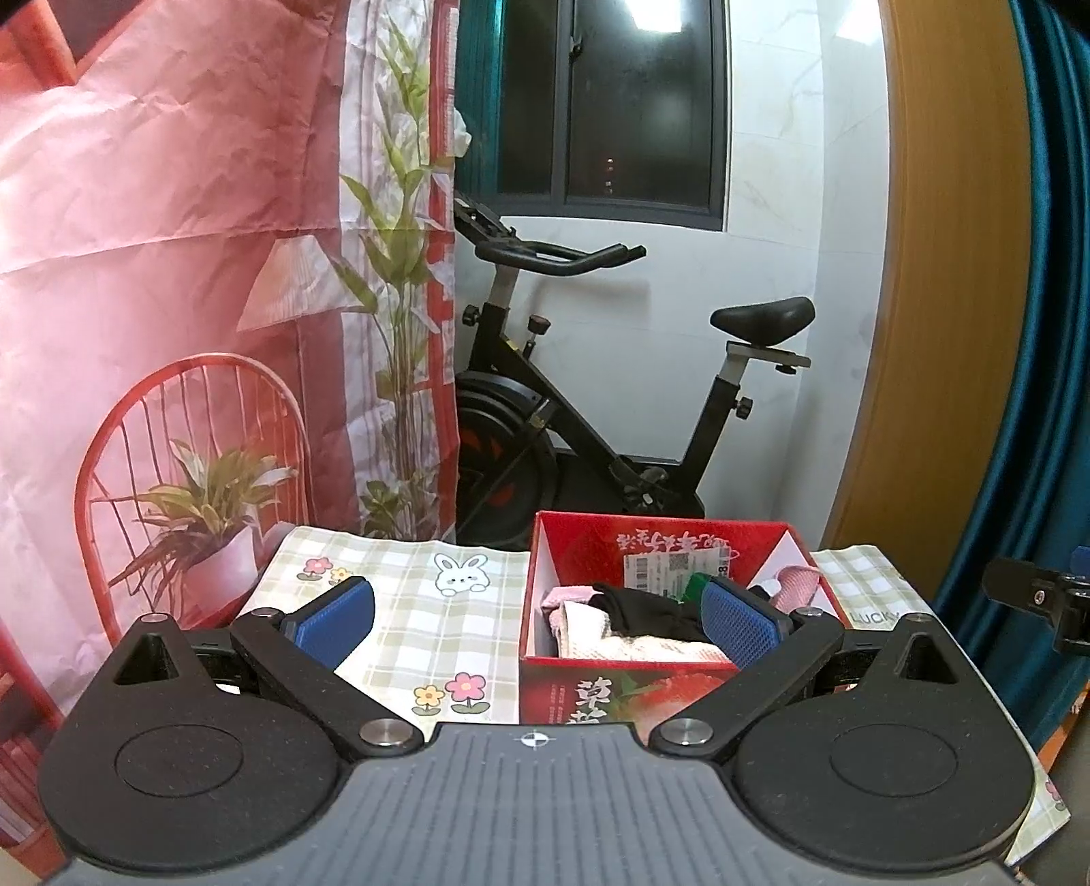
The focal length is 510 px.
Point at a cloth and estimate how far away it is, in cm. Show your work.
Position in the image: (637, 613)
Endpoints: (646, 636), (654, 593)
Apparent size = √((654 - 646)² + (636 - 593)²) = 44 px
Actual size ≈ 4.0 cm
Distance = focal length × actual size / apparent size = 510 × 4.0 / 44 = 46.4 cm
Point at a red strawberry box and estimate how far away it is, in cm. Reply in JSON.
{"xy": [577, 548], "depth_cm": 59.2}
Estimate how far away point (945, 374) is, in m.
0.672
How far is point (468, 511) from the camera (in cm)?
142.7
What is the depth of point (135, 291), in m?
0.394
